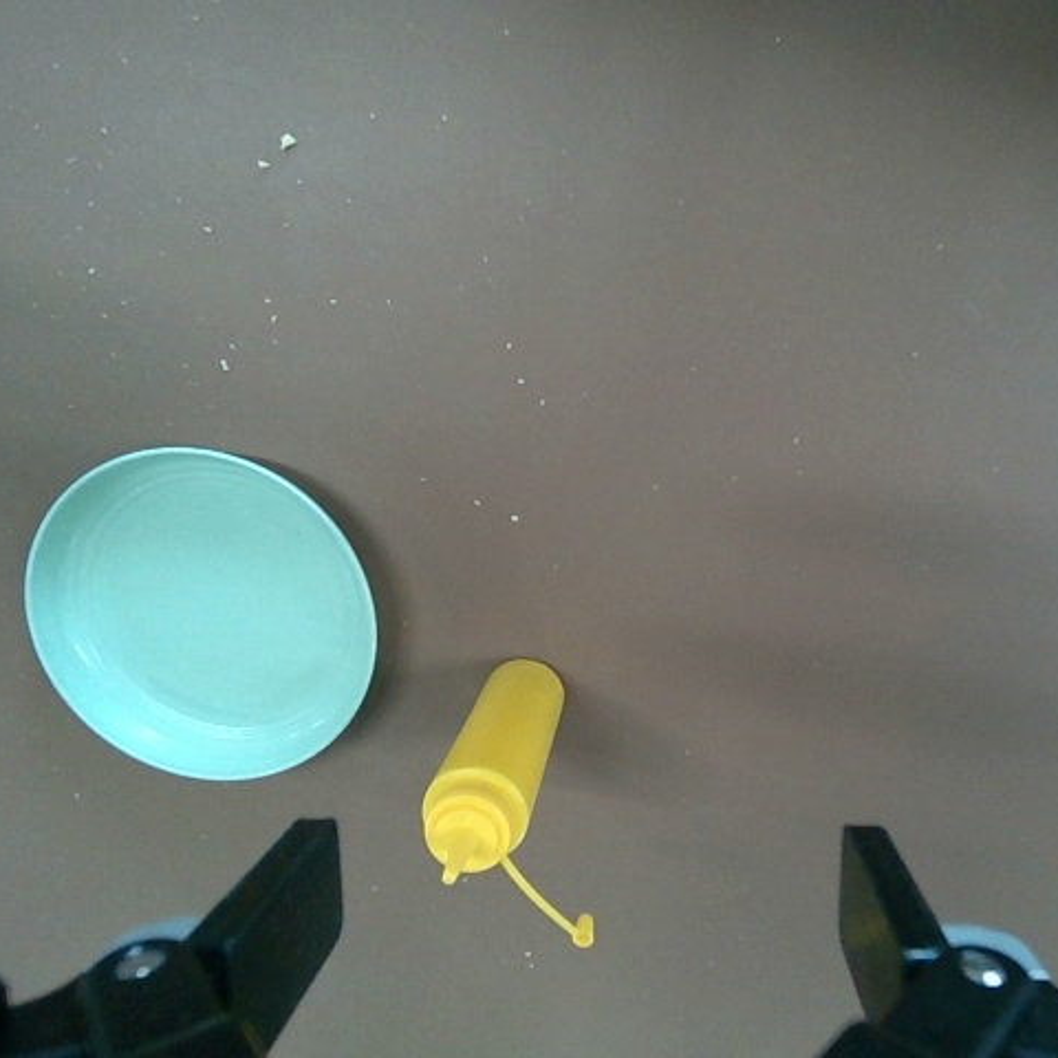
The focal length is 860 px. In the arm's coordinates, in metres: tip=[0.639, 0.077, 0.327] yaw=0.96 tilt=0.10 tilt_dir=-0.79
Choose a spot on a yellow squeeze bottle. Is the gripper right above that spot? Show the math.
Yellow squeeze bottle: at (481, 799)
Spot straight below the gripper: (640, 515)
Error right in the image: about -0.064 m
Error up in the image: about -0.093 m
Image right, in the arm's axes = (cos(yaw), sin(yaw)) = (cos(0.96), sin(0.96)) = (0.574, 0.819)
Image up, in the arm's axes = (-sin(yaw), cos(yaw)) = (-0.819, 0.574)
Move = error right * image right + error up * image up = -0.064 * (0.574, 0.819) + (-0.093) * (-0.819, 0.574) = (0.039, -0.106) m
Goal = tip + move = (0.639, 0.077) + (0.039, -0.106) = (0.678, -0.029) m
Length of the move = sqrt(0.039^2 + (-0.106)^2) = 0.113 m
Lined up (within 0.02 m)? 0.113 >= 0.02, so no
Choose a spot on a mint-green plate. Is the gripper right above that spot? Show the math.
Mint-green plate: at (201, 616)
Spot straight below the gripper: (640, 515)
Error right in the image: about -0.258 m
Error up in the image: about -0.059 m
Image right, in the arm's axes = (cos(yaw), sin(yaw)) = (cos(0.96), sin(0.96)) = (0.574, 0.819)
Image up, in the arm's axes = (-sin(yaw), cos(yaw)) = (-0.819, 0.574)
Move = error right * image right + error up * image up = -0.258 * (0.574, 0.819) + (-0.059) * (-0.819, 0.574) = (-0.100, -0.245) m
Goal = tip + move = (0.639, 0.077) + (-0.100, -0.245) = (0.539, -0.168) m
Length of the move = sqrt((-0.100)^2 + (-0.245)^2) = 0.265 m
Lined up (within 0.02 m)? 0.265 >= 0.02, so no
